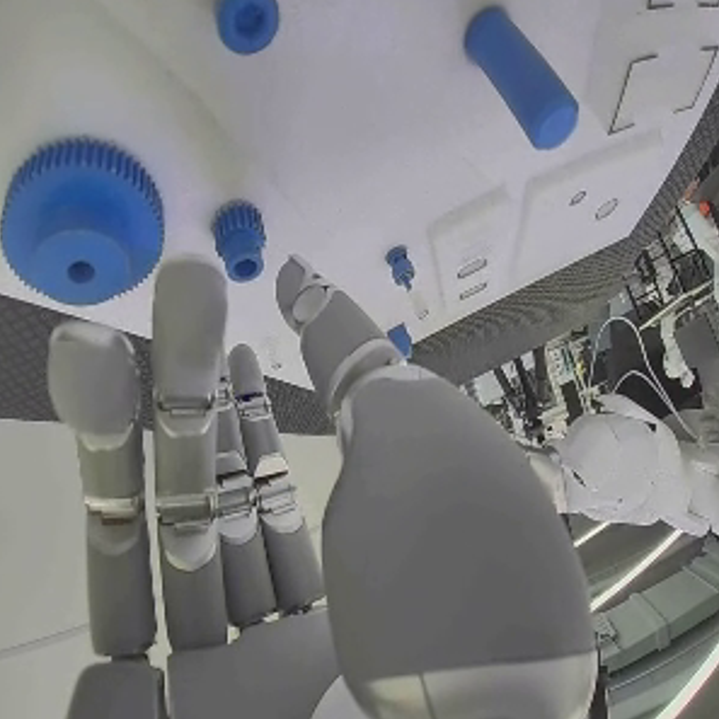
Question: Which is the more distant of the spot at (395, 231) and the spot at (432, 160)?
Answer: the spot at (395, 231)

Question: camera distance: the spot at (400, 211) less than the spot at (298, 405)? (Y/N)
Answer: Y

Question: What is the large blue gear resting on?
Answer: The white board

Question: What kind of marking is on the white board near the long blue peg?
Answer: Dark corner-bracket outlines

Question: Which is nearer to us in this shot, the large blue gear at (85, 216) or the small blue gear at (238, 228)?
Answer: the large blue gear

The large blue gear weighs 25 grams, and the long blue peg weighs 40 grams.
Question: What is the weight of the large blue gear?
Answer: 25 grams

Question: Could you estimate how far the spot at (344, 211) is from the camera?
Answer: about 158 millimeters

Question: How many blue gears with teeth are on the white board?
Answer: There are two blue toothed gears.

